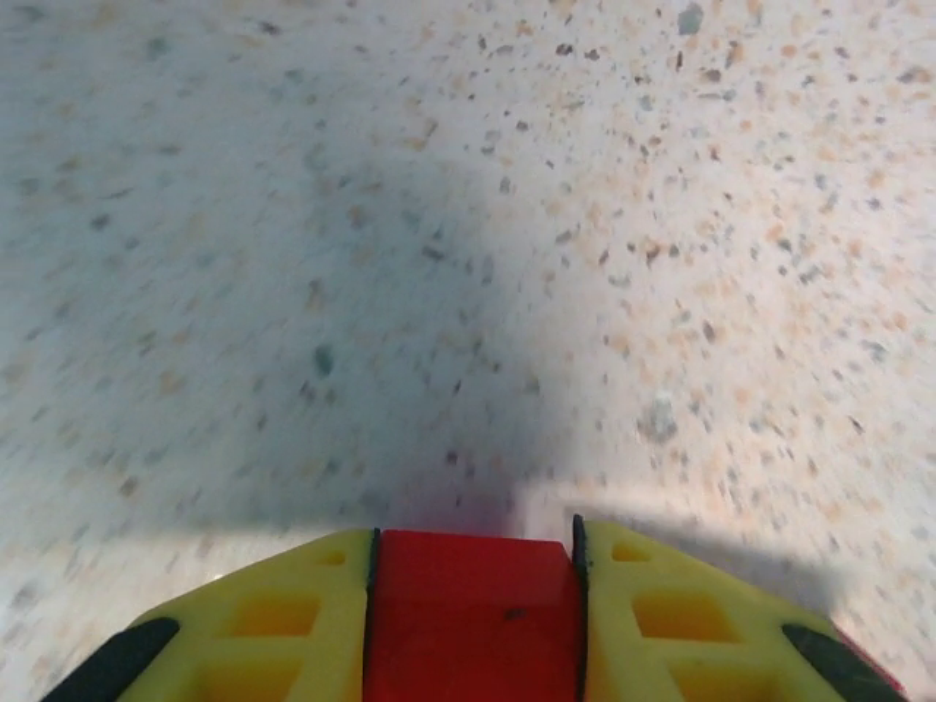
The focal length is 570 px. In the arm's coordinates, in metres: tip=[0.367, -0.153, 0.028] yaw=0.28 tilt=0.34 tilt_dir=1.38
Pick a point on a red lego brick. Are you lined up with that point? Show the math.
Red lego brick: pixel (476, 617)
Going straight down, the gripper lands at: (475, 559)
Error right in the picture ≈ -0.003 m
Error up in the picture ≈ 0.004 m
Picture right, in the arm's axes = (cos(yaw), sin(yaw)) = (cos(0.28), sin(0.28)) = (0.961, 0.276)
Picture up, in the arm's axes = (-sin(yaw), cos(yaw)) = (-0.276, 0.961)
Move = error right × picture right + error up × picture up = -0.003 × (0.961, 0.276) + 0.004 × (-0.276, 0.961) = (-0.004, 0.003) m
Target = tip + move = (0.367, -0.153) + (-0.004, 0.003) = (0.363, -0.150) m
Distance to move = √((-0.004)² + 0.003²) = 0.005 m
Lined up (within 0.02 m)? 0.005 < 0.02, so yes
